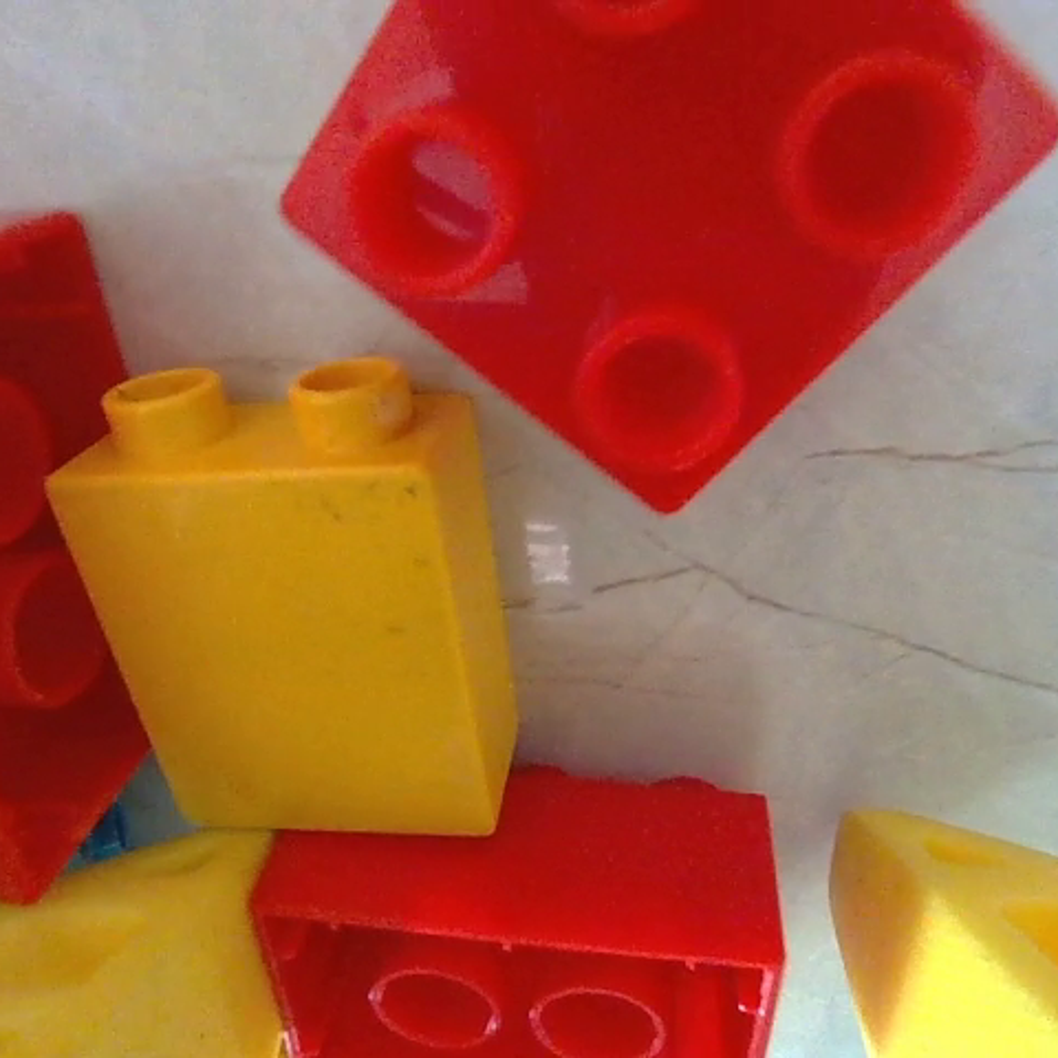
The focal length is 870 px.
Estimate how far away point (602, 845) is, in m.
0.081
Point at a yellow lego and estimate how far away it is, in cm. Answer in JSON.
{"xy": [285, 560], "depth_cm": 6.7}
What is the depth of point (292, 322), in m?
0.074
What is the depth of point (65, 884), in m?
0.074
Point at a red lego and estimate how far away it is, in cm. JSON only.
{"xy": [609, 926], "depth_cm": 7.4}
